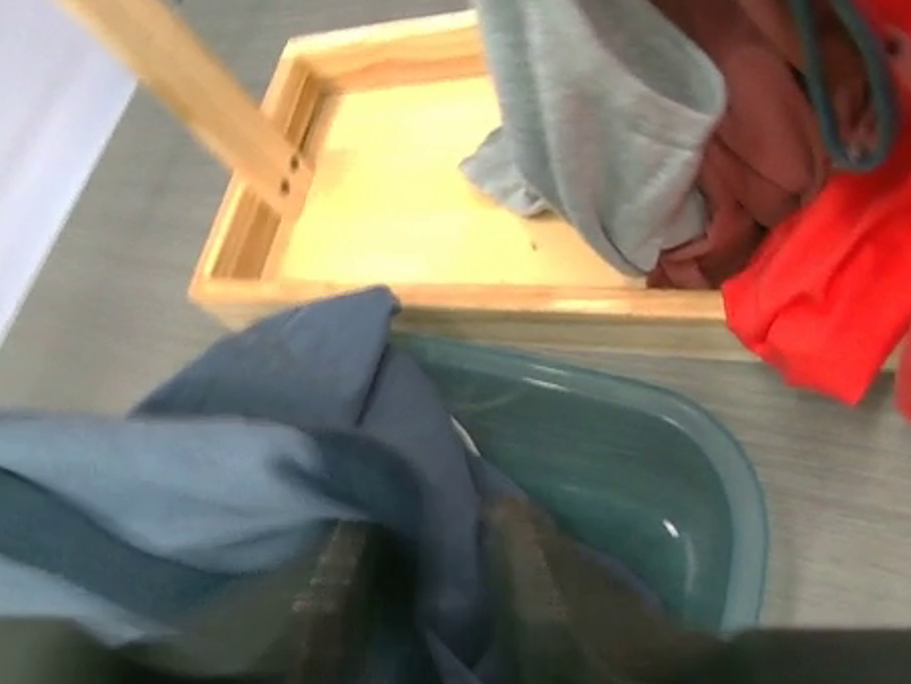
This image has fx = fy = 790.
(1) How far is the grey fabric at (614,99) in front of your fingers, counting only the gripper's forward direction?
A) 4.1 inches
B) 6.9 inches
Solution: B
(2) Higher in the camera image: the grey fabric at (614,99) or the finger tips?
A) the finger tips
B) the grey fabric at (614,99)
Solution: B
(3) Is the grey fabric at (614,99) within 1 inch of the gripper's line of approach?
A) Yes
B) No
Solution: B
